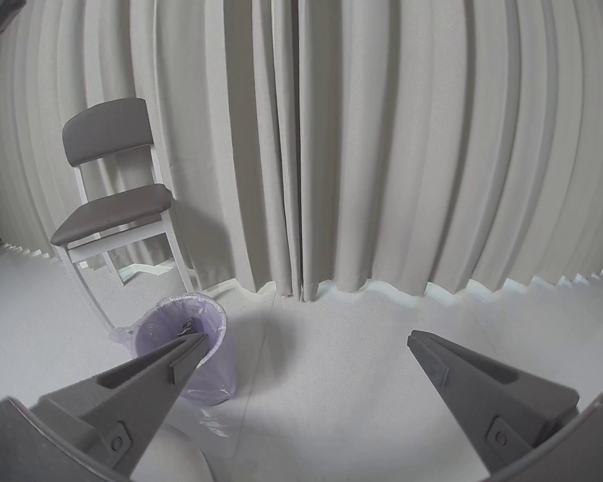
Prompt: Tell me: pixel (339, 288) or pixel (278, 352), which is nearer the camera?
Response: Pixel (278, 352).

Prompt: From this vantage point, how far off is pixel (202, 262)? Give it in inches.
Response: 31.5 inches.

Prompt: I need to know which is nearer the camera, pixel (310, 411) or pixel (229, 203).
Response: Pixel (310, 411).

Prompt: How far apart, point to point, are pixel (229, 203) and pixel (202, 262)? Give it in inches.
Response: 10.6 inches.

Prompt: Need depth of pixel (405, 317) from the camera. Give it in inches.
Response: 28.7 inches.

